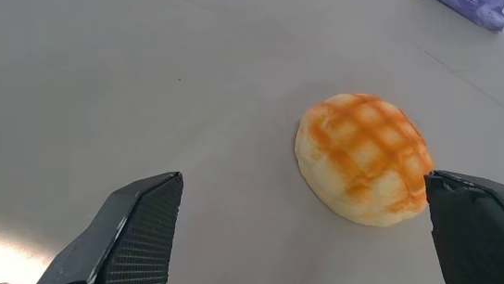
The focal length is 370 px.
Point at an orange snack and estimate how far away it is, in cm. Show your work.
Pixel: (363, 158)
Edge pixels: (326, 101), (403, 218)
Size in the image = √((403 − 326)² + (218 − 101)²) = 140 px
True size ≈ 8.8 cm
Depth = focal length × true size ÷ size in the image = 370 × 8.8 ÷ 140 = 23.3 cm
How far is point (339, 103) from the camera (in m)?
0.238
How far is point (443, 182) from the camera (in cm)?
9.0
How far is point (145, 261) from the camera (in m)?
0.075
